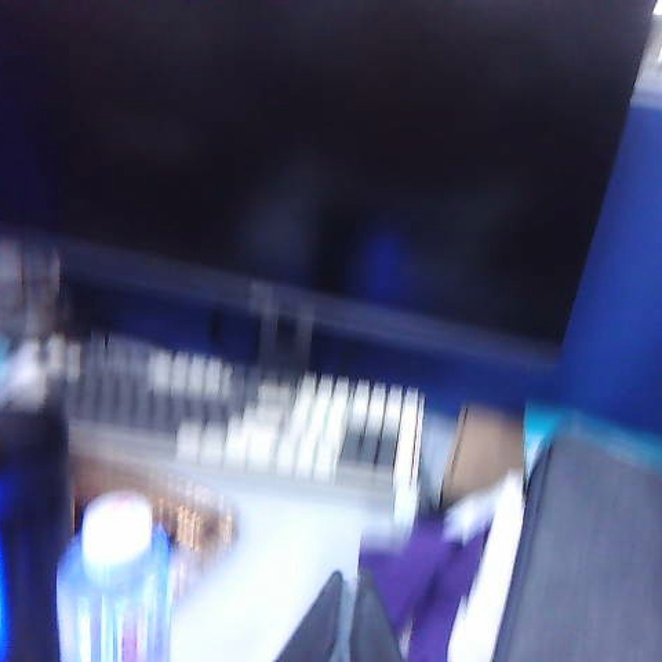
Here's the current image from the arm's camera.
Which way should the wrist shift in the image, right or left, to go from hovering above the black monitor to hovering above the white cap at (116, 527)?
left
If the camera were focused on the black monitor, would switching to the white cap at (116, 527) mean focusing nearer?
yes
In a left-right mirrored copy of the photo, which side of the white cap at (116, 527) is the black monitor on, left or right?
left
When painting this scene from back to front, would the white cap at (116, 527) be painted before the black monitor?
no
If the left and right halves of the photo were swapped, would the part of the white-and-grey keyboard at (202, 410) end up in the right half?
yes
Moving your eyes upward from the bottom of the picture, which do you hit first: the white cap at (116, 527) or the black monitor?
the white cap
